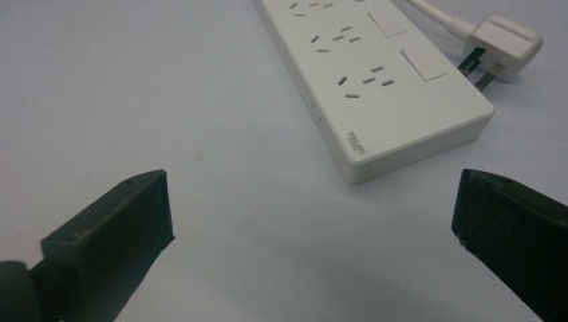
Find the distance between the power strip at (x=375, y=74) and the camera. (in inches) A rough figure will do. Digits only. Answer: 7
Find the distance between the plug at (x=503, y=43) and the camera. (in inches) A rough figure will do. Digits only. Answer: 7
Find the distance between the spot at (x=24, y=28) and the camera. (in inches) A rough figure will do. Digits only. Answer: 12
